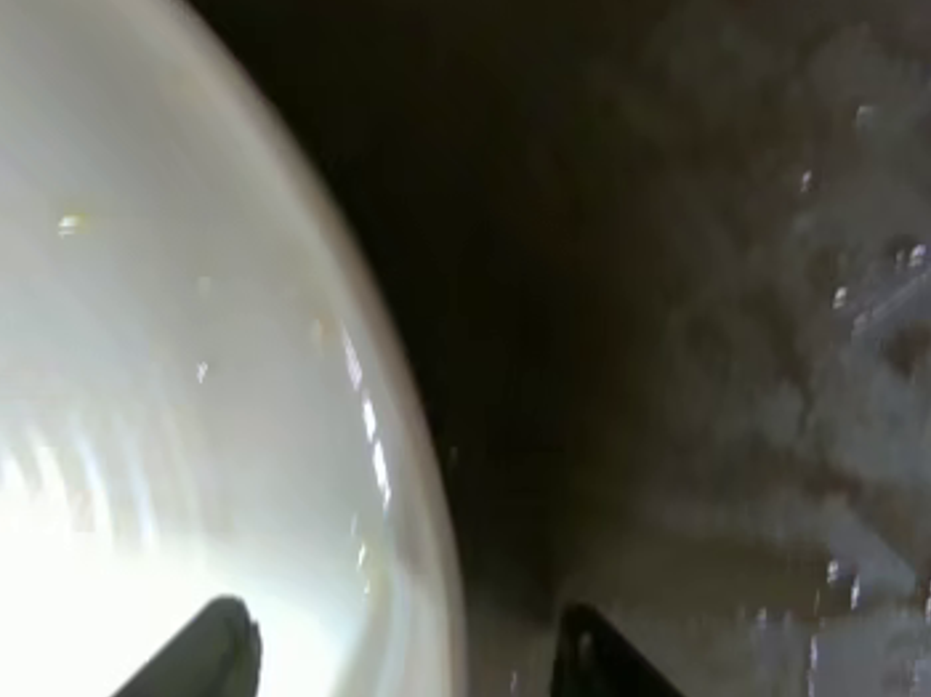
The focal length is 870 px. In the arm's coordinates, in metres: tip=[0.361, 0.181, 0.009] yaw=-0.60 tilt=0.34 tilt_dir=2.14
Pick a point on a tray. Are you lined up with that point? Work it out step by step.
Tray: at (884, 251)
Where the gripper would land: (420, 594)
Error right in the image ≈ 0.044 m
Error up in the image ≈ 0.045 m
Image right, in the arm's axes = (cos(yaw), sin(yaw)) = (cos(-0.60), sin(-0.60)) = (0.825, -0.565)
Image up, in the arm's axes = (-sin(yaw), cos(yaw)) = (0.565, 0.825)
Move = error right * image right + error up * image up = 0.044 * (0.825, -0.565) + 0.045 * (0.565, 0.825) = (0.062, 0.012) m
Goal = tip + move = (0.361, 0.181) + (0.062, 0.012) = (0.423, 0.193) m
Distance to move = sqrt(0.062^2 + 0.012^2) = 0.063 m
Lined up (within 0.02 m)? 0.063 >= 0.02, so no
